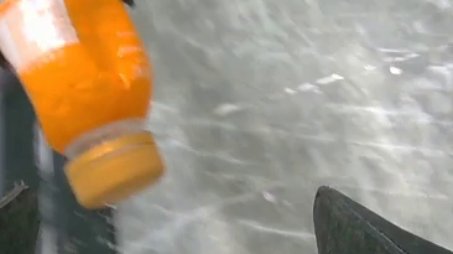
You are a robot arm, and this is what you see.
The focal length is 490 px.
To reach the stubby orange plastic bottle, which way would the cap @ (124, 165) need to slide across the image, right or left?
left

Which is it in the photo: is the stubby orange plastic bottle up or down from the cap @ (124, 165)?
up

